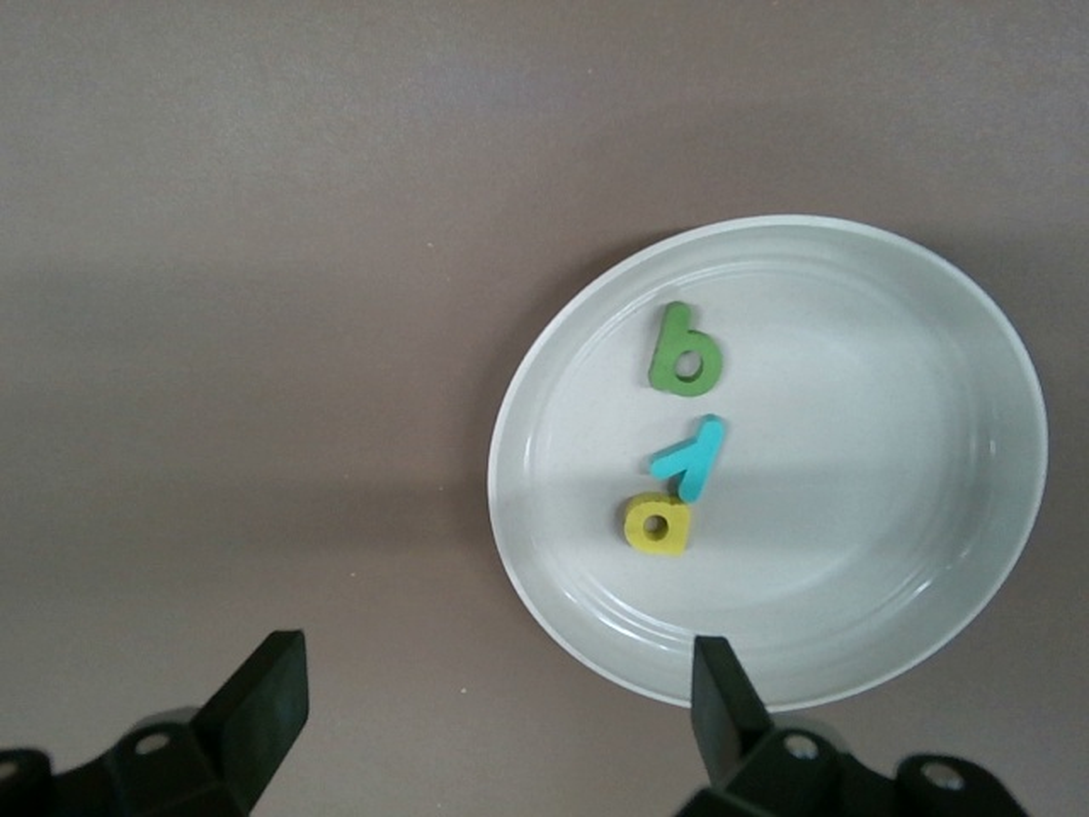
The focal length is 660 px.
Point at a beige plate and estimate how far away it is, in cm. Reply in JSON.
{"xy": [530, 513], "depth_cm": 26.0}
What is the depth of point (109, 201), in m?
0.247
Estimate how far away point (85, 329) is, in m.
0.264
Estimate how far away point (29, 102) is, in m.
0.237
